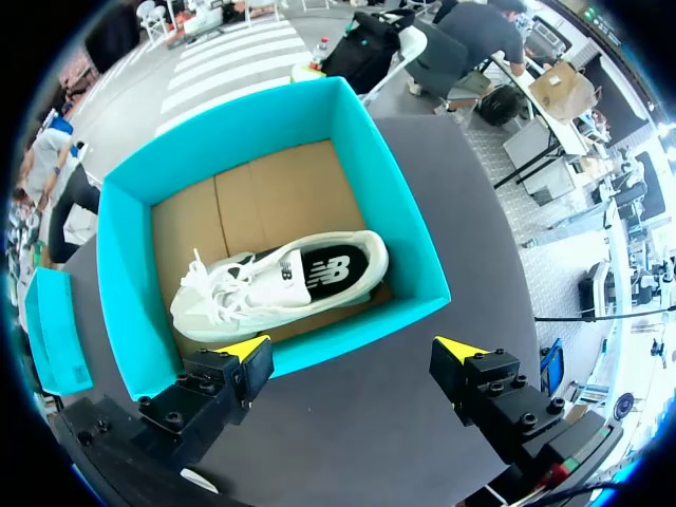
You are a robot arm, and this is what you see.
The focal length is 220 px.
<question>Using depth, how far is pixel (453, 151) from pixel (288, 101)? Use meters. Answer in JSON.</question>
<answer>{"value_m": 0.349}</answer>
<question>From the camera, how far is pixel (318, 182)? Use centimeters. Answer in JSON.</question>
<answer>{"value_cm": 32.9}</answer>
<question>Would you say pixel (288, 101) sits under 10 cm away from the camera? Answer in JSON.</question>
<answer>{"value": false}</answer>
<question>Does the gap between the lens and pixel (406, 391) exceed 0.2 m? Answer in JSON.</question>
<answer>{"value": true}</answer>
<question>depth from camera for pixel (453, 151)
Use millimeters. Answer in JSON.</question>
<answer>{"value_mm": 403}</answer>
